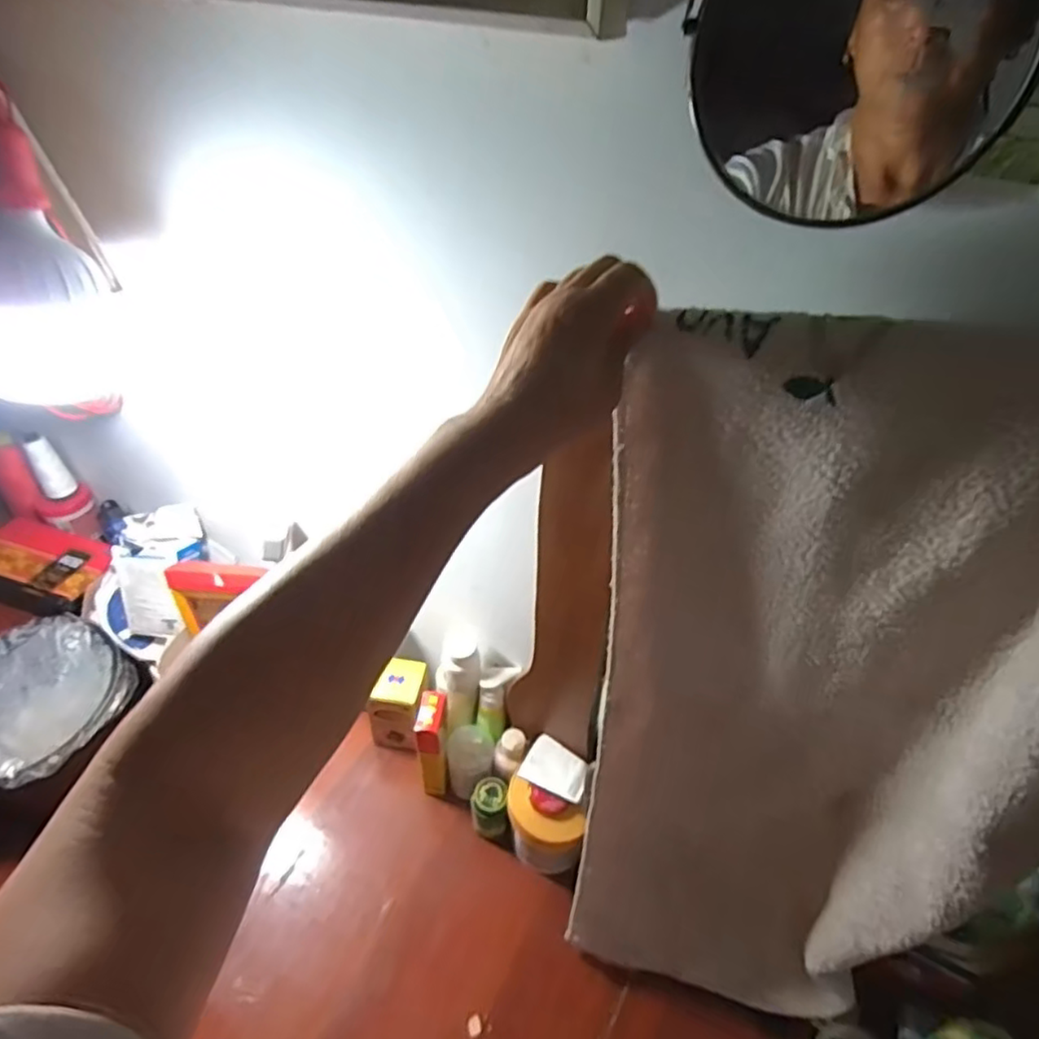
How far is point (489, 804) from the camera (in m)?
0.689
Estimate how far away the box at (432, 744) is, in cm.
71.9
